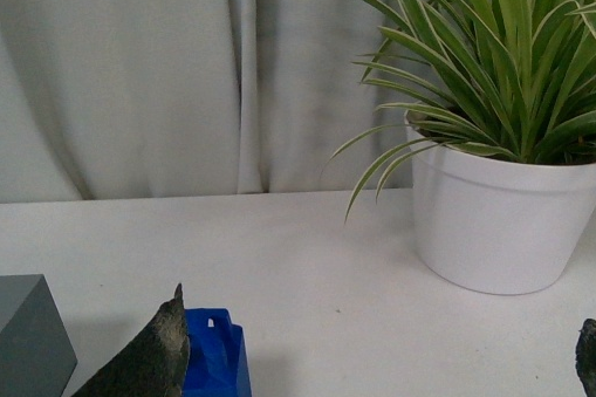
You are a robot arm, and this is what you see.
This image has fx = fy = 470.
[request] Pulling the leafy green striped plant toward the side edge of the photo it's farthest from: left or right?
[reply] Left.
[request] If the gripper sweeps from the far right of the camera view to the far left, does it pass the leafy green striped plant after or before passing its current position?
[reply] Before.
